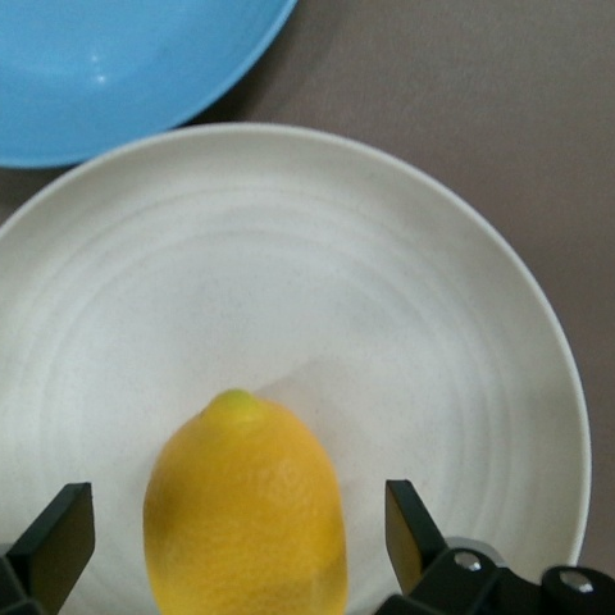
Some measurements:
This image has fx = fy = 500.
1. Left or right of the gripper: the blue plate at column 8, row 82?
Left
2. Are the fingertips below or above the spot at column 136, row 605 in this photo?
Above
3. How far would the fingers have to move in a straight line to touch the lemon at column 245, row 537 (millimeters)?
Approximately 28 mm
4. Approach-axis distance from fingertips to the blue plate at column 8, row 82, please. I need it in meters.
Approximately 0.036 m
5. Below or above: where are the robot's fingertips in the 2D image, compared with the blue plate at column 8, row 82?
Below
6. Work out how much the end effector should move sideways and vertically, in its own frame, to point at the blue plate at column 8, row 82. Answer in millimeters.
Left by 87 mm, up by 141 mm
